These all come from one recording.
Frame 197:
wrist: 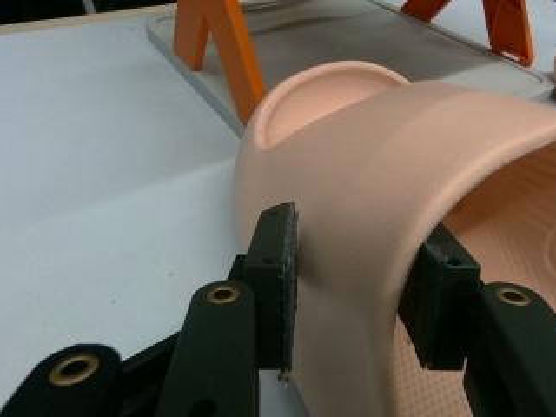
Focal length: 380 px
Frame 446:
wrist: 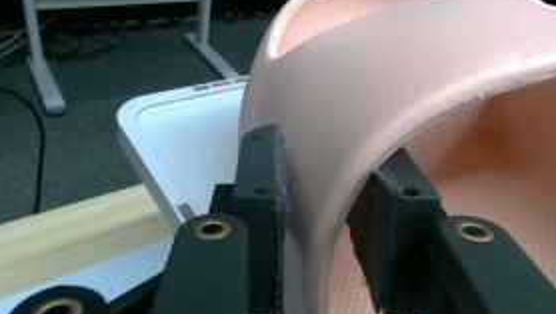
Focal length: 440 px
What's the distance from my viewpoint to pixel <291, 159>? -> approx. 95 millimetres
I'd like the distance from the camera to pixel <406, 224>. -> approx. 74 millimetres
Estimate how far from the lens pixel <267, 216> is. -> approx. 76 millimetres
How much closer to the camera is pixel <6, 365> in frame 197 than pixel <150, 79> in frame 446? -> 1738 millimetres
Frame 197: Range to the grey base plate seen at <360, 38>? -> approx. 319 millimetres
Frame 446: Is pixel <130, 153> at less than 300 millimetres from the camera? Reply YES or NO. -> YES
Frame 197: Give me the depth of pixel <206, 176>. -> approx. 204 millimetres
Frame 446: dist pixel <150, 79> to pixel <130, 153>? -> approx. 1769 millimetres
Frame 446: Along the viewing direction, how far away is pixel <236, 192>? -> approx. 78 millimetres
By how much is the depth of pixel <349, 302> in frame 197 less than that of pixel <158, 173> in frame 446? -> 110 millimetres
